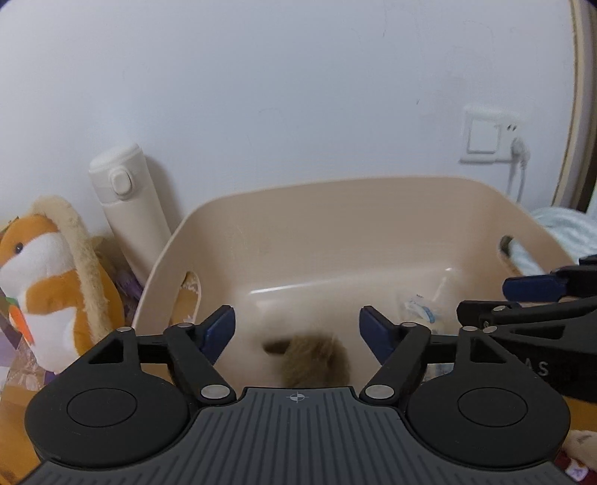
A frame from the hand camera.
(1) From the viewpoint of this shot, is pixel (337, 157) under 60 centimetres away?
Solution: Yes.
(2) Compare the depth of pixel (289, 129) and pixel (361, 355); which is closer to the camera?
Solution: Pixel (361, 355).
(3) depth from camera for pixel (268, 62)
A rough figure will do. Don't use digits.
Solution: Twenty-five centimetres.
